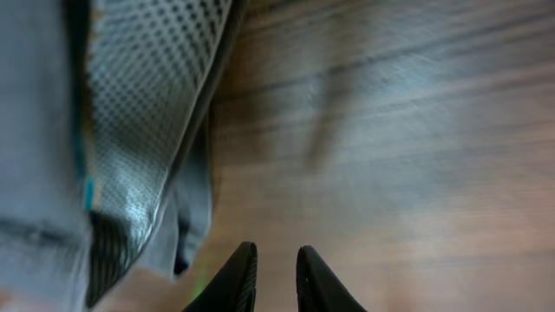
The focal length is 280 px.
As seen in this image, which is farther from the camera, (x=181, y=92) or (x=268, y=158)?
(x=268, y=158)

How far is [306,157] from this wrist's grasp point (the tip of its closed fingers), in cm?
3.5

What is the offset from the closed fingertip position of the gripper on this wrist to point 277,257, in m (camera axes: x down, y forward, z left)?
(0.024, 0.065, 0.000)

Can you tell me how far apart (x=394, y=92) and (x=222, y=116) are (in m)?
0.050

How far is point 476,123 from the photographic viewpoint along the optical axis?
0.250 feet

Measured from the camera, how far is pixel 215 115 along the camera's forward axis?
8.9 cm

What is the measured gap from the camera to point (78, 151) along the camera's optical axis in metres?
0.091

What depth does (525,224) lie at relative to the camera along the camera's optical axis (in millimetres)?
106

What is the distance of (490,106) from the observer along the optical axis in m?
0.071

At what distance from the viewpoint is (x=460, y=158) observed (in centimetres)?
8.6

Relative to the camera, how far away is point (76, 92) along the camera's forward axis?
7.9 centimetres

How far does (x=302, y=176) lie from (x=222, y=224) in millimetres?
60

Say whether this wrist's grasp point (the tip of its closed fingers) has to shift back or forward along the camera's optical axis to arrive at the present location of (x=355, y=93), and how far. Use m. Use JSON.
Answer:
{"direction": "back", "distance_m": 0.020}

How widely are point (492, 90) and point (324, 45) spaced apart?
4.3 cm

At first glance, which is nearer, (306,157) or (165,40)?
(165,40)

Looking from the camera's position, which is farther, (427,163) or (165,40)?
(427,163)

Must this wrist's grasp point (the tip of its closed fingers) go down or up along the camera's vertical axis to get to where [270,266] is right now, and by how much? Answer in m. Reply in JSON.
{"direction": "down", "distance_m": 0.033}

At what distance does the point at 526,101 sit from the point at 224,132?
0.084m

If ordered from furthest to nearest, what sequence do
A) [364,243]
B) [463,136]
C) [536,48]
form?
[364,243]
[463,136]
[536,48]

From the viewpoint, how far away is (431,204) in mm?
106

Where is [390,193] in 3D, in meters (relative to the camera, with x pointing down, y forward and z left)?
(0.014, 0.104, -0.041)

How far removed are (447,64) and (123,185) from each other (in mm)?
105

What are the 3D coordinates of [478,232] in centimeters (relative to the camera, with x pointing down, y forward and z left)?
(3.1, 11.5, -8.2)

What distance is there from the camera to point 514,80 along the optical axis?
0.066 meters

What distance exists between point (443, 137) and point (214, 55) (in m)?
0.068

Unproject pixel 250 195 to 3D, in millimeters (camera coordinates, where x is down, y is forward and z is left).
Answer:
(16, 119, 12)

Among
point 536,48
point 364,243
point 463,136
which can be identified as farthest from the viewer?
point 364,243
